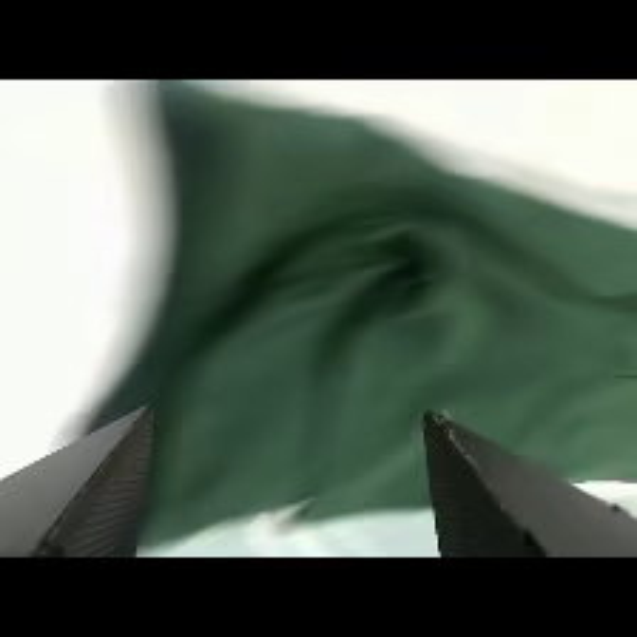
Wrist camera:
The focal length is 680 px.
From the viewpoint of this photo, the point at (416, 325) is 0.321 metres away.
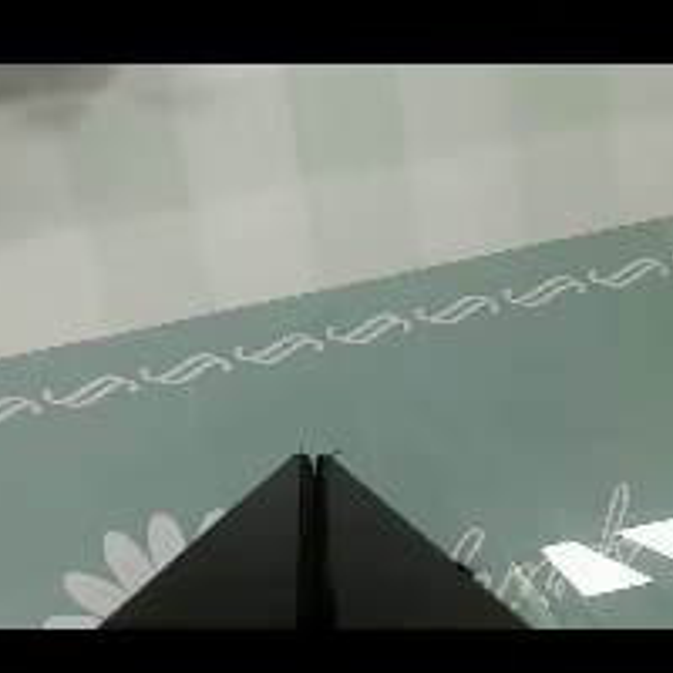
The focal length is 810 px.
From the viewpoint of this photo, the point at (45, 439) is 0.290 metres away.
